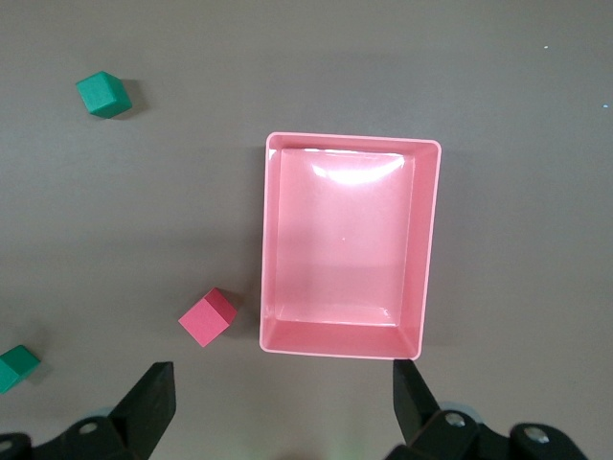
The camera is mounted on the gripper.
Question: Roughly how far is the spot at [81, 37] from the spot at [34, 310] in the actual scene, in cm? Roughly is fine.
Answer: ~48 cm

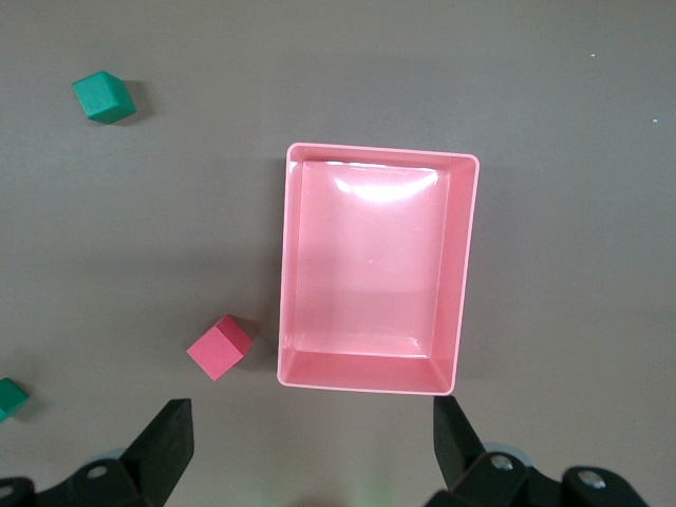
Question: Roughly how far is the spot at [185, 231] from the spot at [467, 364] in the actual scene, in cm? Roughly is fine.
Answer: ~49 cm

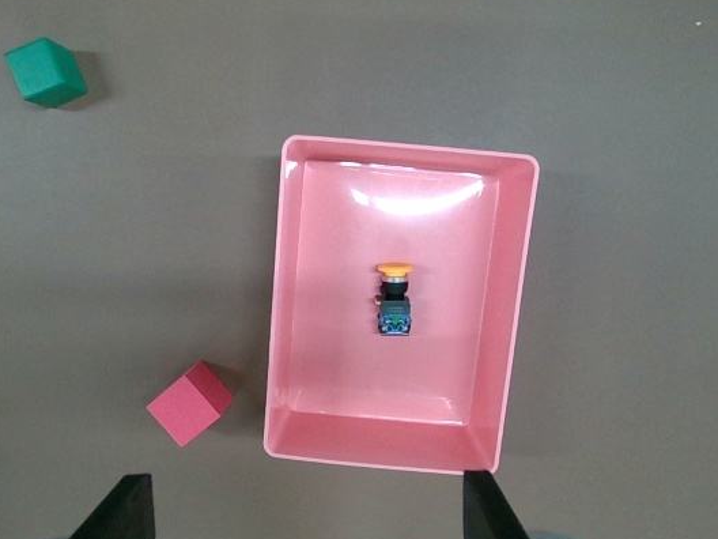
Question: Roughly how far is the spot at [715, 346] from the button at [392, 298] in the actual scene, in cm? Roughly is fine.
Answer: ~38 cm

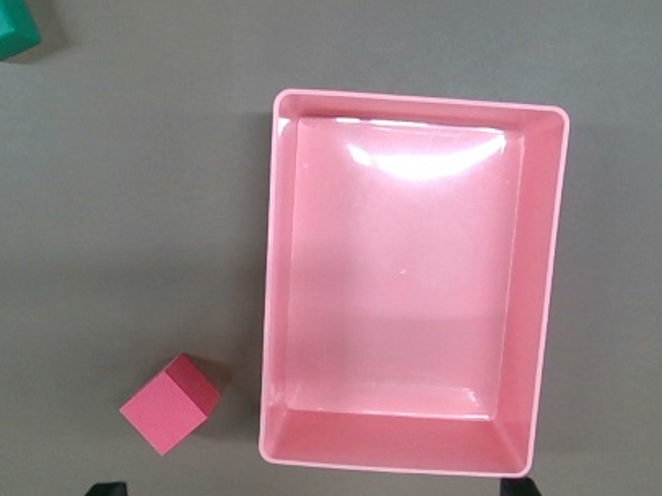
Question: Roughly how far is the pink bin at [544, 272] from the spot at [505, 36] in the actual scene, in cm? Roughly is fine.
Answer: ~23 cm

